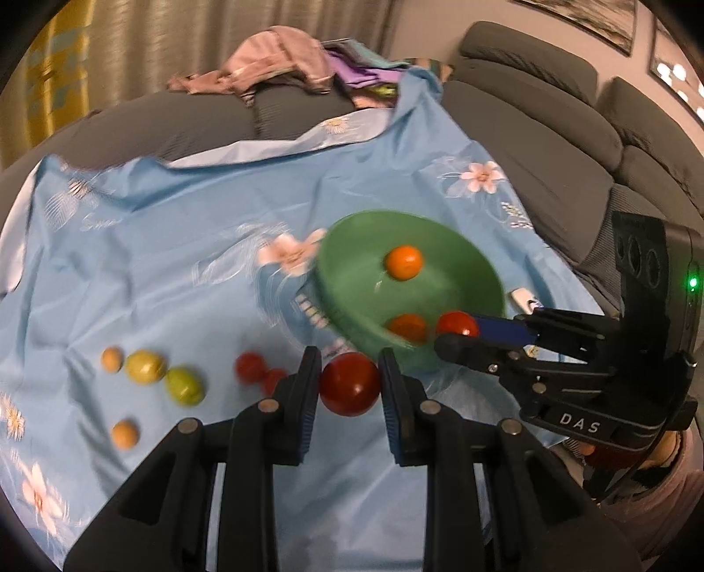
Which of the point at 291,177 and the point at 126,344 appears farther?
the point at 291,177

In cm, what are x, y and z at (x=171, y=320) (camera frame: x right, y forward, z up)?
(-19.9, 24.7, -3.6)

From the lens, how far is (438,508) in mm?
40

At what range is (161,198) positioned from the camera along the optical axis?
39.7 cm

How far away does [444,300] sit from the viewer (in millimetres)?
342

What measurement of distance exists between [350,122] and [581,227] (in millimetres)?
699

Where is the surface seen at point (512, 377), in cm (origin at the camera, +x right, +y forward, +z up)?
(7.5, 10.6, -4.2)

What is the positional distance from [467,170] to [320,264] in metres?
0.575

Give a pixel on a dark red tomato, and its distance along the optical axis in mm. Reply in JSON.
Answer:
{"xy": [349, 383], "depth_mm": 102}

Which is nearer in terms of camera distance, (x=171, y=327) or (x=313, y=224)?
(x=171, y=327)

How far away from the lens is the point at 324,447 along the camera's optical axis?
0.664 ft

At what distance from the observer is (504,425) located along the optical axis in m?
0.064

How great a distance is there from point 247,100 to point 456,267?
53.9cm

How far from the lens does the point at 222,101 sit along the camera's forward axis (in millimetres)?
418

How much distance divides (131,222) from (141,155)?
5.09 inches

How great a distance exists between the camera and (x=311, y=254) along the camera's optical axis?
312mm

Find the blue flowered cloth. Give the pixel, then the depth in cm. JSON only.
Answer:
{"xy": [176, 264], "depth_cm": 28.6}

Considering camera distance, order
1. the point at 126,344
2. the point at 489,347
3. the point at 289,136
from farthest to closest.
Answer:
the point at 289,136, the point at 126,344, the point at 489,347

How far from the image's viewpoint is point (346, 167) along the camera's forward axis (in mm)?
508
